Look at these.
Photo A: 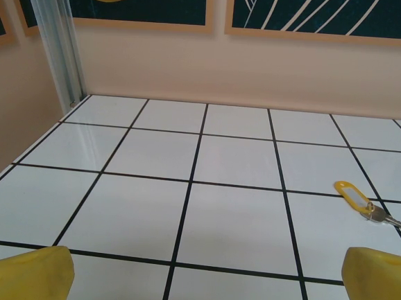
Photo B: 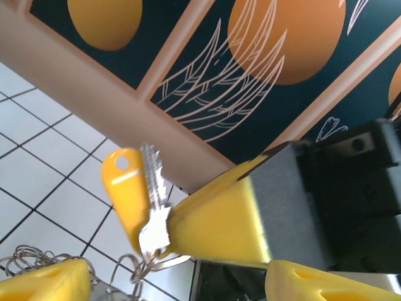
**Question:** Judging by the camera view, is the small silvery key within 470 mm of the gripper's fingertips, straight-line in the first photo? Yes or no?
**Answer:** Yes

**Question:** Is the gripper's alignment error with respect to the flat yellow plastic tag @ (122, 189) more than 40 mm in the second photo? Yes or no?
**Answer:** No

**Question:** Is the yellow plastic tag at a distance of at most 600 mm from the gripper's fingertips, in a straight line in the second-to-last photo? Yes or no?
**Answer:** Yes

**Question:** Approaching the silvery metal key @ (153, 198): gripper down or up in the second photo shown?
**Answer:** Up

